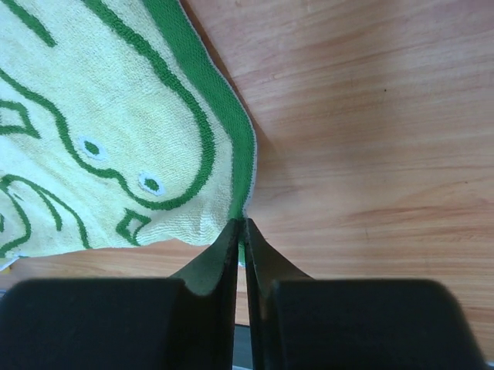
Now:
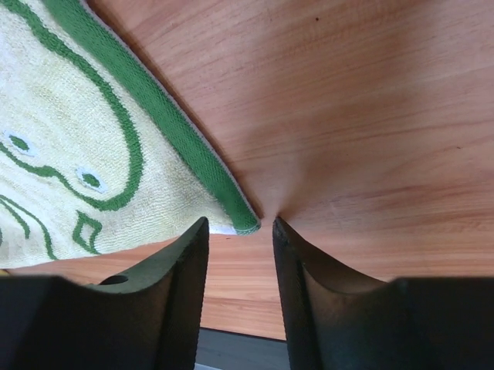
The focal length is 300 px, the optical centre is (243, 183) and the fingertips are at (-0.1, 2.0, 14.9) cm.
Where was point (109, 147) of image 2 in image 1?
[184, 160]
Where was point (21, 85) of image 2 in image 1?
[123, 106]
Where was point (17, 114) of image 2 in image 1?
[104, 126]
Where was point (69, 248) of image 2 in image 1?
[108, 240]
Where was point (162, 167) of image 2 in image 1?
[220, 181]
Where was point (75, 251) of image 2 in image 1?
[116, 242]
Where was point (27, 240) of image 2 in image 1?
[59, 232]
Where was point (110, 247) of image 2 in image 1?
[149, 238]
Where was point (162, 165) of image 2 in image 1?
[221, 179]
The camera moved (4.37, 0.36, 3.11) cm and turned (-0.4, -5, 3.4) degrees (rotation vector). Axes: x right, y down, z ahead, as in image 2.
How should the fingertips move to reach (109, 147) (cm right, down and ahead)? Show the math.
In image 1: (184, 160)
Lens distortion: small
With the camera's turn undone = (184, 160) rotated by (0.4, 5, -3.4) degrees = (209, 161)
Parallax in x = 209 - 109 = 100 px
Pixels from centre = 209 - 243 = -34 px
Depth = (focal length · move right - pixels from centre · move ahead) / parallax = (300 · 4.37 - (-34) · 3.11) / 100 = (1311 - (-105.74)) / 100 = 1416.74 / 100 = 14.2 cm
Right of the camera = (x - centre x) · depth / focal length = (109 - 243) · 14.2 / 300 = -6.3 cm
Down from the camera = (y - centre y) · depth / focal length = (147 - 183) · 14.2 / 300 = -1.7 cm
Offset = (right, down, depth) - fingertips = (-6.3, -1.7, 14.2) - (-0.1, 2.0, 14.9) = (-6.2, -3.7, -0.7) cm
Between the fingers? no
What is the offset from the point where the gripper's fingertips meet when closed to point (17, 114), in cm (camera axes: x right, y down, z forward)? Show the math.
In image 1: (104, 126)
Lens distortion: small
With the camera's turn undone = (104, 126) rotated by (0.4, 5, -3.4) degrees = (131, 133)
Parallax in x = 131 - 17 = 114 px
Pixels from centre = 131 - 243 = -112 px
Depth = (focal length · move right - pixels from centre · move ahead) / parallax = (300 · 4.37 - (-112) · 3.11) / 114 = (1311 - (-348.32)) / 114 = 1659.32 / 114 = 14.6 cm
Right of the camera ≈ -11.2 cm
Down from the camera ≈ -3.4 cm
Offset = (right, down, depth) - fingertips = (-11.2, -3.4, 14.6) - (-0.1, 2.0, 14.9) = (-11.1, -5.4, -0.3) cm
Between the fingers? no
